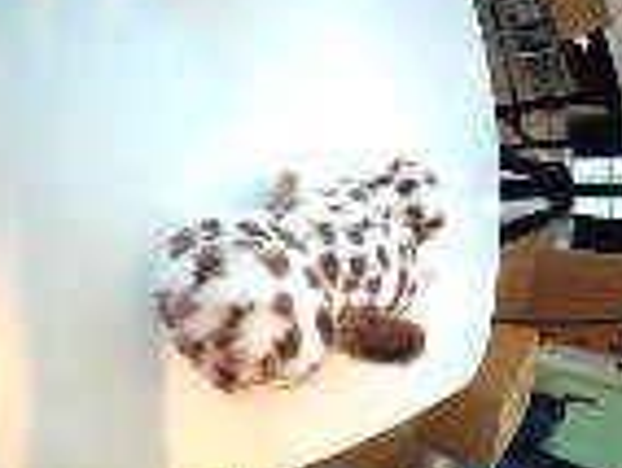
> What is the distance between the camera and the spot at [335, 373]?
23.8 centimeters
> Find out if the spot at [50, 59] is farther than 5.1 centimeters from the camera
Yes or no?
yes
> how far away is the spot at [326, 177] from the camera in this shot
22.9 centimeters
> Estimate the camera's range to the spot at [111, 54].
13.9 centimeters
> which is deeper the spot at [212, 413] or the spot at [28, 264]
the spot at [212, 413]
